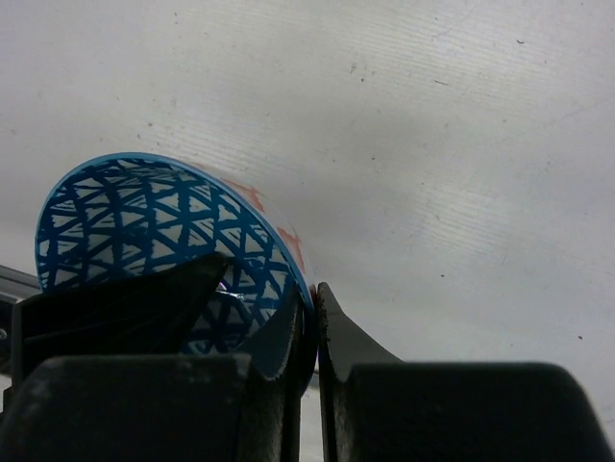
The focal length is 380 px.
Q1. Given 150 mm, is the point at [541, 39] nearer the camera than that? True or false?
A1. false

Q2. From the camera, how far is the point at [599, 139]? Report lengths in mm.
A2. about 258 mm

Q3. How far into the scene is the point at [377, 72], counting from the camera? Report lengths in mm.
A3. about 267 mm

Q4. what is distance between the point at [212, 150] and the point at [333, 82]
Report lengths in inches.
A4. about 4 in

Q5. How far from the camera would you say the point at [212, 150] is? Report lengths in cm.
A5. about 31 cm

